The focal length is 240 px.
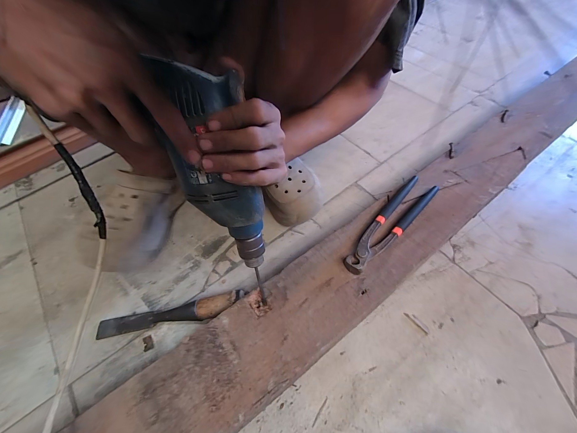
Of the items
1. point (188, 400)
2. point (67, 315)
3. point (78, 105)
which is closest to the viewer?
point (78, 105)

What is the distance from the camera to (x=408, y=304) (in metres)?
0.410

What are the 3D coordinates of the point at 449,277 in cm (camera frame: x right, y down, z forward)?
(28.6, 10.7, 43.2)

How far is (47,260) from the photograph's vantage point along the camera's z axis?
46.3cm

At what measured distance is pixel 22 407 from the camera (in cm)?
34.3

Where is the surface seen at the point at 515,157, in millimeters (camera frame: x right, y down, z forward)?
(437, -114, 469)

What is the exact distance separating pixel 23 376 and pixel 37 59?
461 millimetres

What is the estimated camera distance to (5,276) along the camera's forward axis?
1.463 feet

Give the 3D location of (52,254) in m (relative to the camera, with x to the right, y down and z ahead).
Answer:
(-0.456, 0.073, 0.471)

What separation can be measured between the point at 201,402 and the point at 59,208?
52.1 cm

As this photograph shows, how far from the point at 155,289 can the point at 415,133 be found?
70.5 centimetres

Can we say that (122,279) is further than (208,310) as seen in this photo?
Yes

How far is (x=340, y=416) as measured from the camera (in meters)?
0.334

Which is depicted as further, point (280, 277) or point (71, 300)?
point (71, 300)

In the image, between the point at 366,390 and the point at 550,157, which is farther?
the point at 550,157

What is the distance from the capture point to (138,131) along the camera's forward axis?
204 millimetres

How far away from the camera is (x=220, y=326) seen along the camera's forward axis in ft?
1.056

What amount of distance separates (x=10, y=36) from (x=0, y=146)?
765mm

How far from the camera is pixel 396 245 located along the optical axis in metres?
0.377

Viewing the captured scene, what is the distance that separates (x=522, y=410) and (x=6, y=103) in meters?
1.358

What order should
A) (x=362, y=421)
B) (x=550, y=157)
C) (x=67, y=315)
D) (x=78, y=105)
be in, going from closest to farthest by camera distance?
(x=78, y=105) < (x=362, y=421) < (x=67, y=315) < (x=550, y=157)

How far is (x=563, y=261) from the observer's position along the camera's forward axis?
442mm

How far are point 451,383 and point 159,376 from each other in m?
0.398
